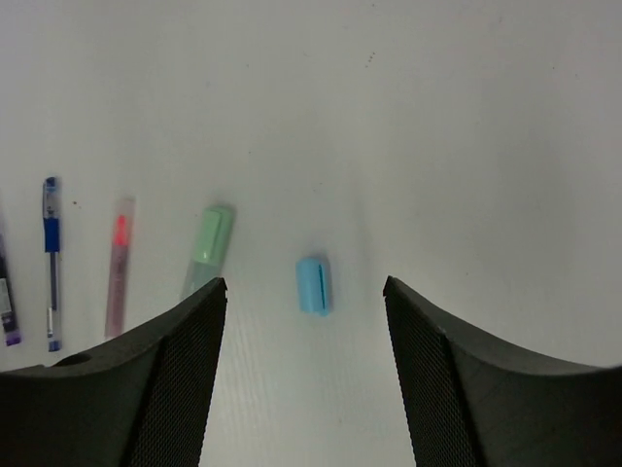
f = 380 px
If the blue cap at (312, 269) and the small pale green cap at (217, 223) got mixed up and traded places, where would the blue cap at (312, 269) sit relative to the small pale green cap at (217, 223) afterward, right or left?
left
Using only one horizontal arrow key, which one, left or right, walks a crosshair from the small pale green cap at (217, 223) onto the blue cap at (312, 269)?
right
